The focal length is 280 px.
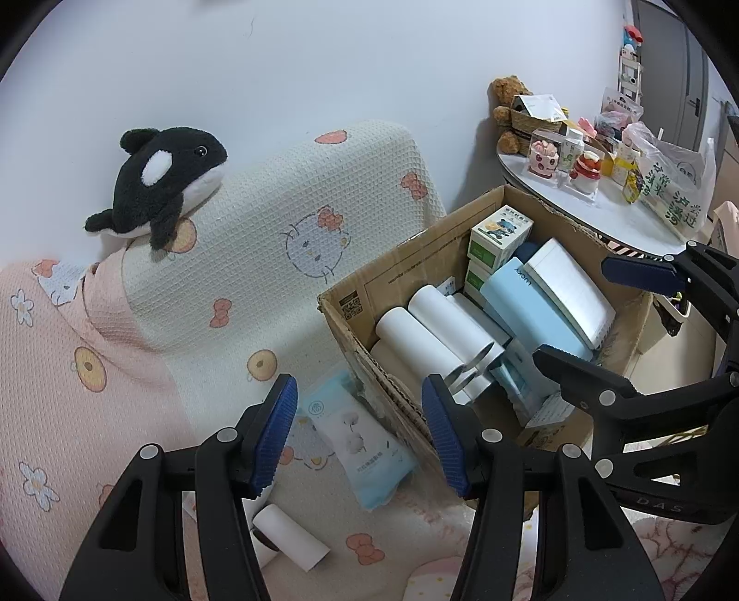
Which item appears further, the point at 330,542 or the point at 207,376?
the point at 207,376

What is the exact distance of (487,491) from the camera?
0.054 metres

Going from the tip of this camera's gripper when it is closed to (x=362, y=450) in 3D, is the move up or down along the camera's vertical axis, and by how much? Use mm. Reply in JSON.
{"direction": "down", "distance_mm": 134}

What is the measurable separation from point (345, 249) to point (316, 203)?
0.110m

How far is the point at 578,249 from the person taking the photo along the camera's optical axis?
0.899 feet

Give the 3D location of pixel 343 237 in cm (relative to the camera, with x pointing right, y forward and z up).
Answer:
(-3.3, 46.6, 11.8)

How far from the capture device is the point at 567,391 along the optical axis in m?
0.093

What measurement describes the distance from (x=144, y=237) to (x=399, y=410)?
40.2 cm

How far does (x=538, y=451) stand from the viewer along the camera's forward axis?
6.6 cm

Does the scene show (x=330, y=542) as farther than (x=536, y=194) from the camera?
No

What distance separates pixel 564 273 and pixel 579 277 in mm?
27

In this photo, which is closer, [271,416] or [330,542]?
[271,416]

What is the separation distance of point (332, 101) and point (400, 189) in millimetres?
212

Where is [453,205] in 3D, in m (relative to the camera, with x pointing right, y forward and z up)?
(0.274, 0.800, 0.314)

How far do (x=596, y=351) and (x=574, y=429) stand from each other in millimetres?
134

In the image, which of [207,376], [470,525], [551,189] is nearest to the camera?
[470,525]

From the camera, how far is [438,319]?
30.1cm

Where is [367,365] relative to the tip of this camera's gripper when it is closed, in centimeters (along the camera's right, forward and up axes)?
(0.4, 8.5, -0.9)

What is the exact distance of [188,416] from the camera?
39.4cm

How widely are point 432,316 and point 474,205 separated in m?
0.148

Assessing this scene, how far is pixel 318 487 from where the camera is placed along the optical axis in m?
0.324

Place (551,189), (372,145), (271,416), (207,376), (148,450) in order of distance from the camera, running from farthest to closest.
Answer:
(551,189) → (207,376) → (372,145) → (271,416) → (148,450)

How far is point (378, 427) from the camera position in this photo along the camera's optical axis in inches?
12.62

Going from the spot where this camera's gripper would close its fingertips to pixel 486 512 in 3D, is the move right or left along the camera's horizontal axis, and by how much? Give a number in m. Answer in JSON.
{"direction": "right", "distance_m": 0.028}

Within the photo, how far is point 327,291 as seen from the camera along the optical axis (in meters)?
0.257

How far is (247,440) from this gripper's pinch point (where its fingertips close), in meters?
0.065

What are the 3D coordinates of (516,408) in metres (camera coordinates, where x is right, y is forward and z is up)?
(0.190, 0.302, -0.126)
